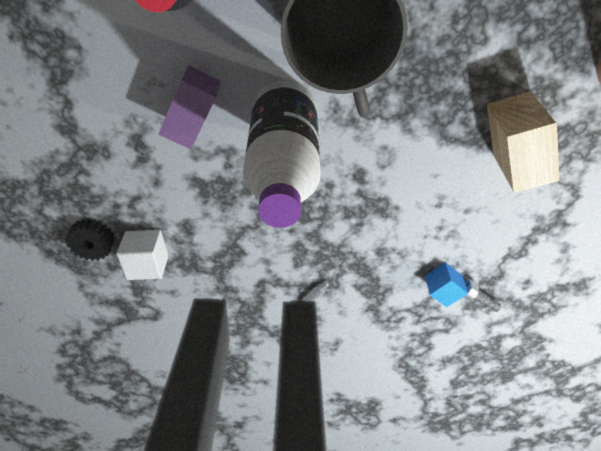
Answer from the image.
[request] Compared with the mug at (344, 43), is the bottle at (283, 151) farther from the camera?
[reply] no
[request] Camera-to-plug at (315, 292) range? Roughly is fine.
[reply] 623mm
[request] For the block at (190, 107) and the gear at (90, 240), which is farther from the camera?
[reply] the gear
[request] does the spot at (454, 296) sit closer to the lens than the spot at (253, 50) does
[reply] no
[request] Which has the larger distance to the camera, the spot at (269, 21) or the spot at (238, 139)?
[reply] the spot at (238, 139)
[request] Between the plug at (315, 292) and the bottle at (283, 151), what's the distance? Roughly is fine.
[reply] 278mm
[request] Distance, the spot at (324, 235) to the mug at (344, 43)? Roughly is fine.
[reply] 215mm
